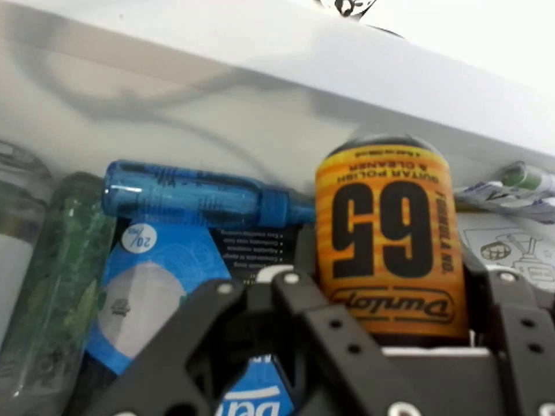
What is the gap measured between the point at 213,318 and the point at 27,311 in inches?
6.48

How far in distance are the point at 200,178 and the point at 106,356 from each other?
0.113 meters

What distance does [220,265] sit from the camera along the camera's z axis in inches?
10.70

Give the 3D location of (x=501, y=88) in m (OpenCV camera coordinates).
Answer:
(0.133, -0.071, 0.246)

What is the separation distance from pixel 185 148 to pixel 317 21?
0.314 ft

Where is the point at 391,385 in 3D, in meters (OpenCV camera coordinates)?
(0.020, 0.031, 0.074)

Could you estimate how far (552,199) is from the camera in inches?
9.68

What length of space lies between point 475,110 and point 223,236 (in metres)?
0.170

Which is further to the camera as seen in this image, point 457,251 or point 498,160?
point 498,160

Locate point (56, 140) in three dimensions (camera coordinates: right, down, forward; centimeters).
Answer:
(-11.8, -3.6, 23.3)

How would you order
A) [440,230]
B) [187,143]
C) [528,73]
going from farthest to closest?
[528,73]
[187,143]
[440,230]

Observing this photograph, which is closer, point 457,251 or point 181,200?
point 457,251

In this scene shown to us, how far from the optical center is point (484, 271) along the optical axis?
0.418 ft

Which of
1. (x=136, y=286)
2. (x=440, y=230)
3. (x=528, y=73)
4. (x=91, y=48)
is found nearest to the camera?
(x=440, y=230)

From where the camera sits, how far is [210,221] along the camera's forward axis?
0.812ft

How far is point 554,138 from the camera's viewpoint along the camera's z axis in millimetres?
241

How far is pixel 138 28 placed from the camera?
0.578 ft

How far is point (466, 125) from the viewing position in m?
0.219

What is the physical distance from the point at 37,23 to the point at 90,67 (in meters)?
0.025

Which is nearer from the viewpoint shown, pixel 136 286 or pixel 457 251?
pixel 457 251

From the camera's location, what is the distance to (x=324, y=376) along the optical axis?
3.39 inches

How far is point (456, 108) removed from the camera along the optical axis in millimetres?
222

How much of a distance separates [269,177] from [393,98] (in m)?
0.088
